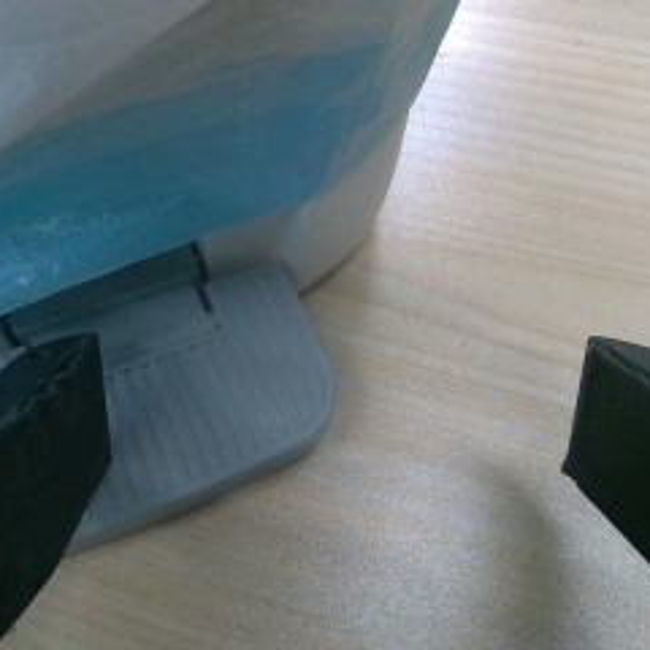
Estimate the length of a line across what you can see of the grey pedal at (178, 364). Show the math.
Physical size ≈ 3.9 cm
Edge pixels: (160, 292), (211, 497)
Size in the image = √((211 - 160)² + (497 - 292)²) = 211 px
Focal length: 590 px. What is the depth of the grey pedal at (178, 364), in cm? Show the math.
Depth = focal length × physical size / size in the image = 590 × 3.9 / 211 = 10.9 cm
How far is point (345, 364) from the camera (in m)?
0.129
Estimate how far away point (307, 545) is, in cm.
10.7
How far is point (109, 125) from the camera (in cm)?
8.1
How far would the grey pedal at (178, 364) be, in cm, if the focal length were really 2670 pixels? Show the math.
Depth = focal length × physical size / size in the image = 2670 × 3.9 / 211 = 49.4 cm
